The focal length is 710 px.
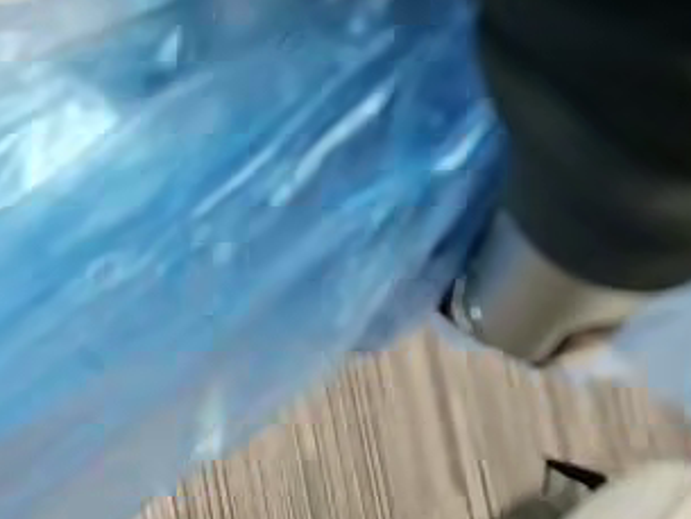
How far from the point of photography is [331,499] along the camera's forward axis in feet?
2.752

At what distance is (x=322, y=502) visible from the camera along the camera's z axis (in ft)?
2.726

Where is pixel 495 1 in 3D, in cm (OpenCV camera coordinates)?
(1.4, -2.5, 6.6)

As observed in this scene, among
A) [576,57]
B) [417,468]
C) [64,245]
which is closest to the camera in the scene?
[576,57]

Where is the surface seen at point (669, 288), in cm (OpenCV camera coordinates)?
(4.2, 0.4, 9.0)

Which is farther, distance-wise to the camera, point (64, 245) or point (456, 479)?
point (456, 479)

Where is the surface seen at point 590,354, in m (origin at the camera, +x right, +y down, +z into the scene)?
(0.040, 0.016, 0.114)

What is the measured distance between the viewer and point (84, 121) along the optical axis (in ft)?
0.284

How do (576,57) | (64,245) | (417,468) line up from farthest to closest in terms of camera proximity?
(417,468) > (64,245) > (576,57)

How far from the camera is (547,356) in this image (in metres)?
0.112

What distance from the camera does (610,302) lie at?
0.315ft

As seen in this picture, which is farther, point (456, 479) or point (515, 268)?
point (456, 479)

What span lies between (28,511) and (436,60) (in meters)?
0.080

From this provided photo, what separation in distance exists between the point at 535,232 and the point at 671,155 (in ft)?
0.086

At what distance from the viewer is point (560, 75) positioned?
65 mm

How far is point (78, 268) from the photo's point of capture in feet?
0.279

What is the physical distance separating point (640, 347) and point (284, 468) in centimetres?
72.3

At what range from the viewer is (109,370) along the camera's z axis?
0.302 ft

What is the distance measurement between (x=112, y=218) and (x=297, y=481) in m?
0.770

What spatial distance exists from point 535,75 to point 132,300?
0.054 meters

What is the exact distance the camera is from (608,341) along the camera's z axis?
0.112 meters

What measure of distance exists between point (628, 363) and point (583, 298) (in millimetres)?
31

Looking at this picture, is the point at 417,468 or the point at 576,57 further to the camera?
the point at 417,468
